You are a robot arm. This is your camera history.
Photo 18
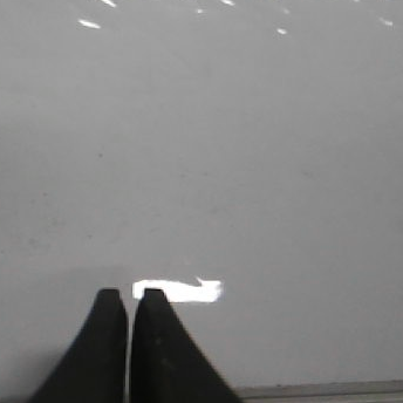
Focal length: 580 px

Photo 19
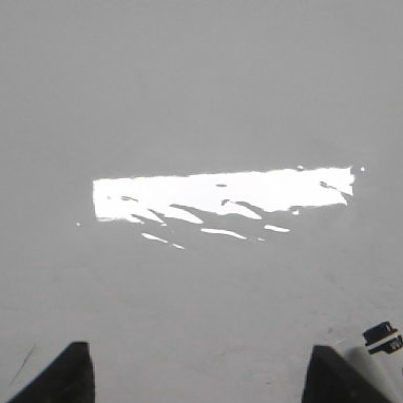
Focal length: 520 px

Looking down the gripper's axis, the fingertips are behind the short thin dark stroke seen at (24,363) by 3 inches.
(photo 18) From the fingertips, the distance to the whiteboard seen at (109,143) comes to 2 inches.
